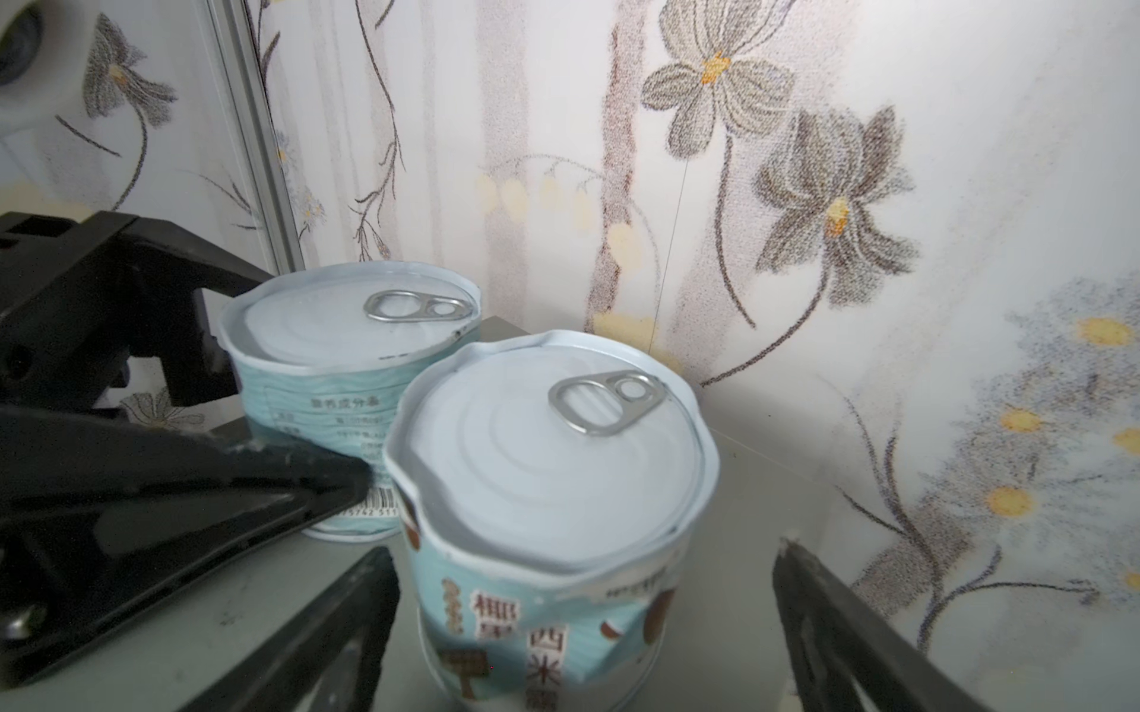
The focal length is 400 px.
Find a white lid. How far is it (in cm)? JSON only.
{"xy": [544, 495], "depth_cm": 8.0}
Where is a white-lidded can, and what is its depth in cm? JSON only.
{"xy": [330, 337], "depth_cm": 11.7}
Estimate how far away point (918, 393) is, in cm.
24.0
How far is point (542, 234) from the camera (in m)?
0.362
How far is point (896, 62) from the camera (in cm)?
20.0
